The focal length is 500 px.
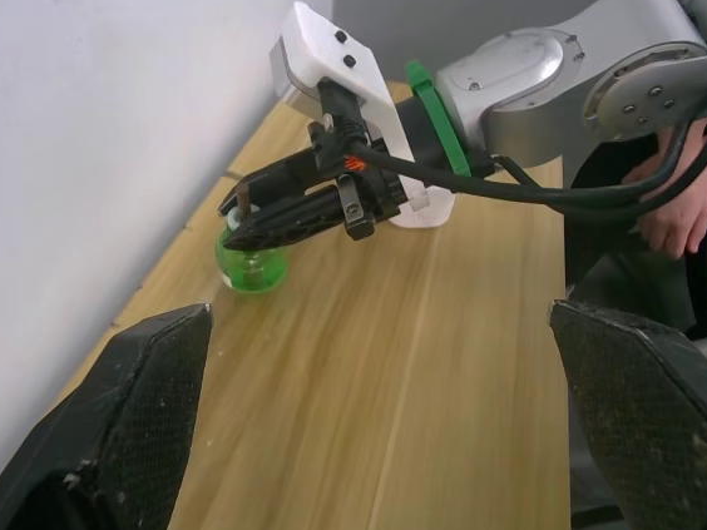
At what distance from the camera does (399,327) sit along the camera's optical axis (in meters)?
0.31

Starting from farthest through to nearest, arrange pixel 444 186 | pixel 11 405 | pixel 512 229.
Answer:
pixel 512 229, pixel 11 405, pixel 444 186

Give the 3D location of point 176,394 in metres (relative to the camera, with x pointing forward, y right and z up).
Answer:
(0.079, -0.029, -0.021)

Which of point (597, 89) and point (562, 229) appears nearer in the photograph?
point (597, 89)

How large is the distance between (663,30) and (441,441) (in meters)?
0.21

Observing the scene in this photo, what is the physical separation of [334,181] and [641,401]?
0.752 feet

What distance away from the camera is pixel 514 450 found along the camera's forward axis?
0.26 meters

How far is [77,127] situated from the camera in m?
0.26

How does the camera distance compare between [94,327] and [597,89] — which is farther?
[94,327]

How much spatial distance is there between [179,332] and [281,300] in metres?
0.24

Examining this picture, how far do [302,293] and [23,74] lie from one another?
189mm

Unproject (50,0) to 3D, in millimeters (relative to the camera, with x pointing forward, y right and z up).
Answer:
(227, -140, 122)

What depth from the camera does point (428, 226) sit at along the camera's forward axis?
37.4cm

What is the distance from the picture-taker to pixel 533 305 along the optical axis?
327mm

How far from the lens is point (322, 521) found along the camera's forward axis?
231 mm

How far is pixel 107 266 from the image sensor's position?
307mm

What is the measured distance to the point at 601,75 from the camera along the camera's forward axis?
209mm
